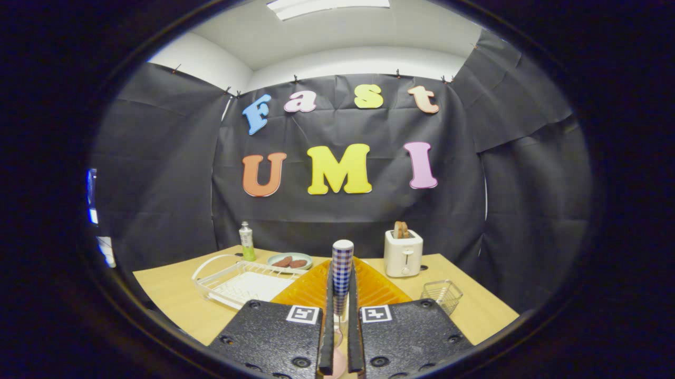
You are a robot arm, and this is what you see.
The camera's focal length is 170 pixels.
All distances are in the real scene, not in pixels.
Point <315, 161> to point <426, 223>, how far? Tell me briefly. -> My estimate is 73.6 centimetres.
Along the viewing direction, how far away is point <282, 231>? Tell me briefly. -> Around 90.3 centimetres.
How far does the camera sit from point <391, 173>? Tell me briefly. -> Roughly 88.8 centimetres from the viewpoint.
